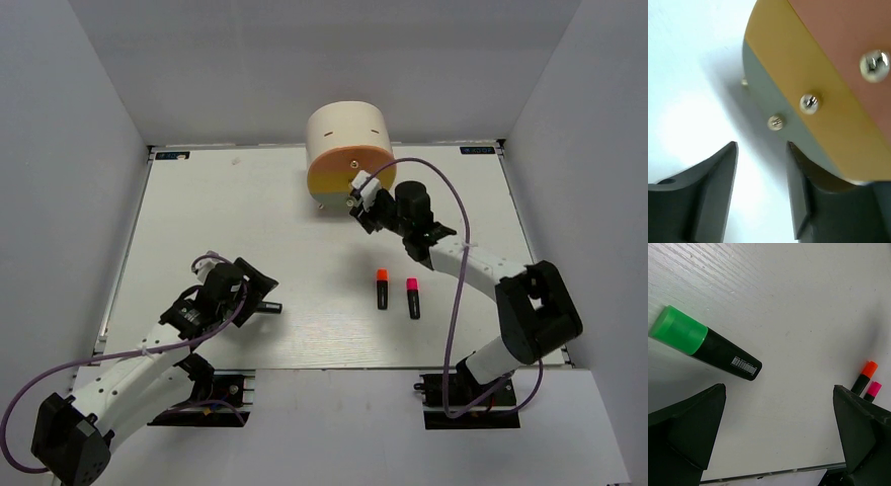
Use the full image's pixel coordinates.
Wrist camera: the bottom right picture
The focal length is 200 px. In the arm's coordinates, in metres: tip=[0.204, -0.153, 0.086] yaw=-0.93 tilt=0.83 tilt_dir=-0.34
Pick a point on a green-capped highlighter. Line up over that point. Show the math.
Green-capped highlighter: pixel (703, 342)
Spot straight below the gripper: (737, 362)
Gap right in the picture ≈ -0.028 m
Gap up in the picture ≈ 0.028 m
Picture right, in the arm's axes = (cos(yaw), sin(yaw)) = (cos(-0.93), sin(-0.93)) = (0.598, -0.802)
Picture up, in the arm's axes = (-sin(yaw), cos(yaw)) = (0.802, 0.598)
Move = gap right × picture right + gap up × picture up = -0.028 × (0.598, -0.802) + 0.028 × (0.802, 0.598) = (0.006, 0.039) m
Target = tip + move = (0.204, -0.153) + (0.006, 0.039) = (0.210, -0.114) m
Length of the move = √(0.006² + 0.039²) = 0.039 m
Already lined up (within 0.02 m)? 0.039 ≥ 0.02, so no
